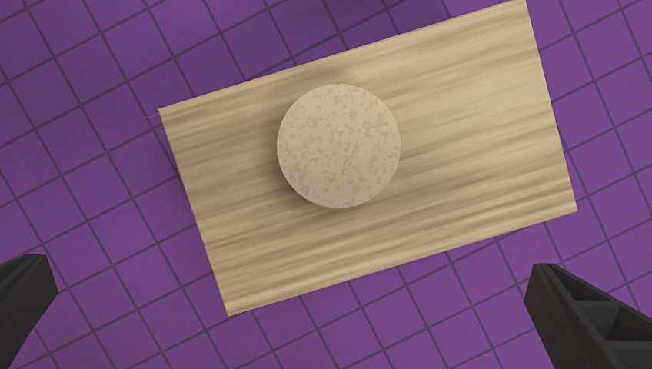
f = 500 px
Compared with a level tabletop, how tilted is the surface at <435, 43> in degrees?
0 deg
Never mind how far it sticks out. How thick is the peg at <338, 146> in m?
0.033 m
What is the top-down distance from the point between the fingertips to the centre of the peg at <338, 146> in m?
0.031 m
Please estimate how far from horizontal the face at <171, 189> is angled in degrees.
0 deg
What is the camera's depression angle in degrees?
84 deg
